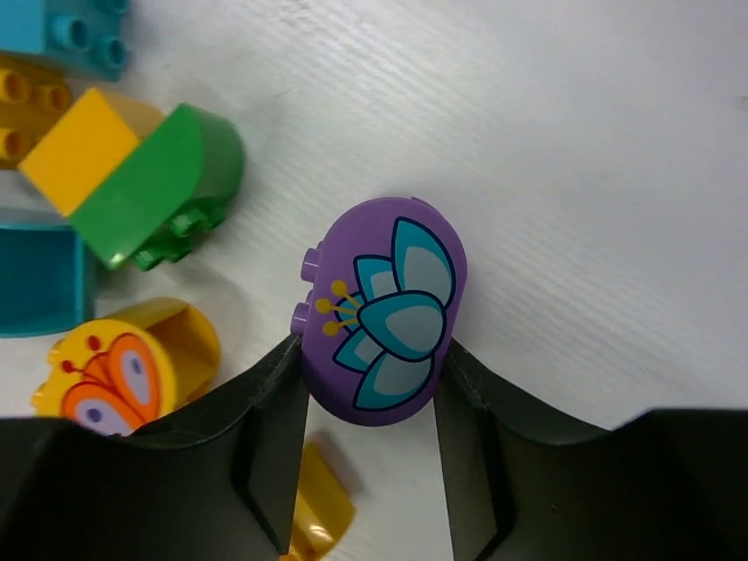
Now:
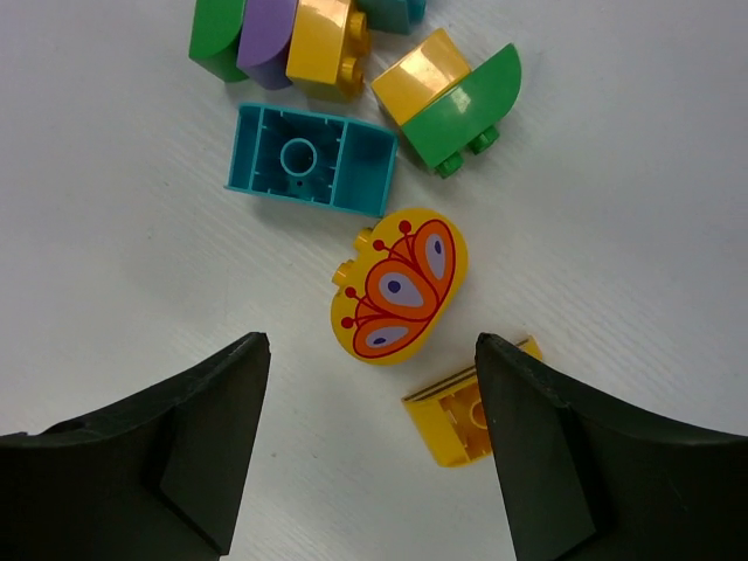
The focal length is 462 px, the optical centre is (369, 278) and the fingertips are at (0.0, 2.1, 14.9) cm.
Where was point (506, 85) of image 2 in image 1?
[182, 159]
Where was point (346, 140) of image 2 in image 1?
out of view
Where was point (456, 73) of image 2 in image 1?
[122, 146]
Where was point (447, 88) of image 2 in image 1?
[111, 167]
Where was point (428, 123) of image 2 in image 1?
[96, 215]
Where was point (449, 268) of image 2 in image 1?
[154, 390]
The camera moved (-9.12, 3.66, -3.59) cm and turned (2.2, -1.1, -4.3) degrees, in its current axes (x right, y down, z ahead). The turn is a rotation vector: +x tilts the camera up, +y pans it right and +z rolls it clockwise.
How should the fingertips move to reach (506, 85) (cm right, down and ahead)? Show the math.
In image 1: (182, 159)
Lens distortion: small
Corrected for the turn = (182, 159) rotated by (-2.2, 1.1, 4.3) degrees = (203, 165)
Parallax in x = 203 - 506 = -303 px
Pixels from centre = 203 - 369 = -166 px
Depth = (focal length * move right - pixels from centre * move ahead) / parallax = (462 * (-9.12) - (-166) * (-3.59)) / (-303) = (-4213.44 - 595.94) / (-303) = -4809.38 / (-303) = 15.9 cm
Right of the camera = (x - centre x) * depth / focal length = (506 - 369) * 15.9 / 462 = 4.7 cm
Down from the camera = (y - centre y) * depth / focal length = (85 - 278) * 15.9 / 462 = -6.6 cm
Offset = (right, down, depth) - fingertips = (4.7, -6.6, 15.9) - (0.0, 2.1, 14.9) = (4.7, -8.7, 1.0) cm
Would closing now pinch that exact spot? no
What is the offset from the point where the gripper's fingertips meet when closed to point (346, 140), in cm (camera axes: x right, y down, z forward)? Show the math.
In image 1: out of view, so can't triangulate
Depth ~ 15.7 cm
Right of the camera = (x - centre x) * depth / focal length = (346 - 369) * 15.7 / 462 = -0.8 cm
Down from the camera = (y - centre y) * depth / focal length = (140 - 278) * 15.7 / 462 = -4.7 cm
Offset = (right, down, depth) - fingertips = (-0.8, -4.7, 15.7) - (0.0, 2.1, 14.9) = (-0.8, -6.8, 0.8) cm
Would closing now pinch that exact spot? no
